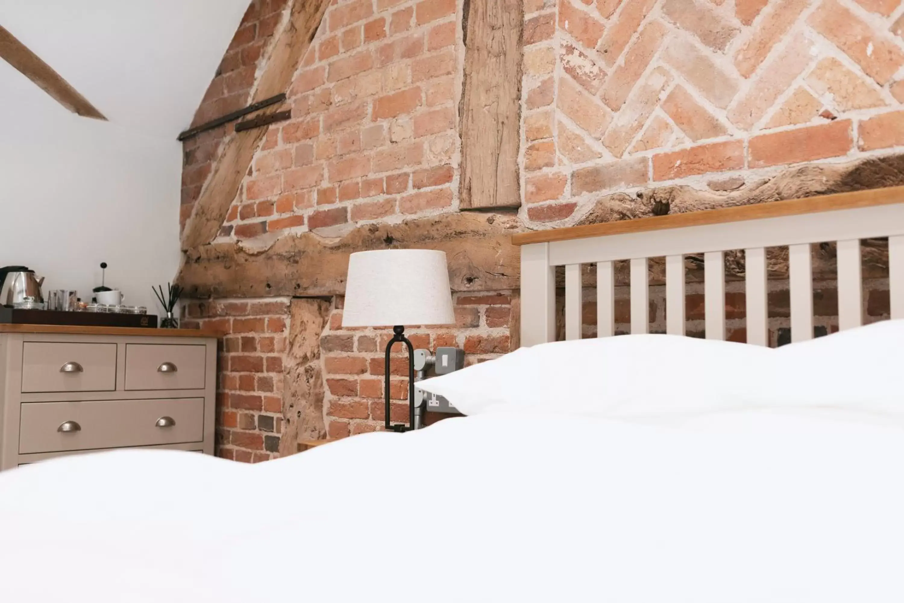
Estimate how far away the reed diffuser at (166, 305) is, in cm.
341.8
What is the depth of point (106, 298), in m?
3.168
